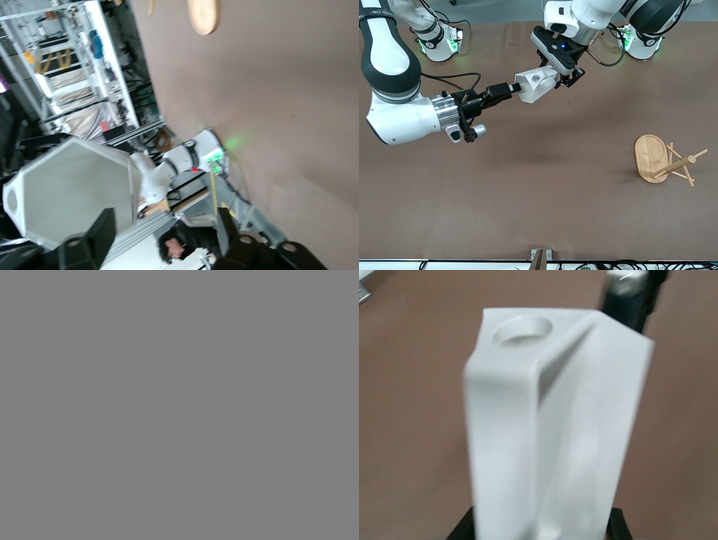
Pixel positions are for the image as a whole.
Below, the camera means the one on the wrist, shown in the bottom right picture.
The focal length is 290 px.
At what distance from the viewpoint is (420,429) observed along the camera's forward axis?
58.3cm

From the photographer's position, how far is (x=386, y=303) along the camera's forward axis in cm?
63.1

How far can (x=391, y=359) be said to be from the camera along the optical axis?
1.992 ft

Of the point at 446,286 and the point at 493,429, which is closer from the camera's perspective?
the point at 493,429

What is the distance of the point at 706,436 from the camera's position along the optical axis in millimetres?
645

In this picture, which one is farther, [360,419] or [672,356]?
[672,356]

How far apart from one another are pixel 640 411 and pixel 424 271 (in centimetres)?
56.6

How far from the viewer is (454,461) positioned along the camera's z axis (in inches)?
22.65

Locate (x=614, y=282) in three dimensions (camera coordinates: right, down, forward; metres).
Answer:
(0.068, -0.109, 0.256)

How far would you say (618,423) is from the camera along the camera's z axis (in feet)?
0.53

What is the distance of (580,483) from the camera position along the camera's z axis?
5.94 inches

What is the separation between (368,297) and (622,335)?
0.64 metres

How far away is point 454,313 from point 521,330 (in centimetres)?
54.1

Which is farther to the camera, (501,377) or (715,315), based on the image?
(715,315)

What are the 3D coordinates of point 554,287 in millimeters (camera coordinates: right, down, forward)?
(37, -273, 683)

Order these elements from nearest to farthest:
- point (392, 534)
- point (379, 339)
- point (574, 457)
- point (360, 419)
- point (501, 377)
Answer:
point (501, 377) < point (574, 457) < point (392, 534) < point (360, 419) < point (379, 339)

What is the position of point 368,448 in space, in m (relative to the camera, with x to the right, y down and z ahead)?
(-0.322, 0.083, 0.565)

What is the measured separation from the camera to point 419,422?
0.58 m

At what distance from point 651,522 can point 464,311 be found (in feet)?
2.00

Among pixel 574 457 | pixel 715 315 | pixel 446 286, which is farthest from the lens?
pixel 715 315

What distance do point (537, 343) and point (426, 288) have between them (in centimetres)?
59.9

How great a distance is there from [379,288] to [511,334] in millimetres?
614

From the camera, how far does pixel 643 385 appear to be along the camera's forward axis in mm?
655
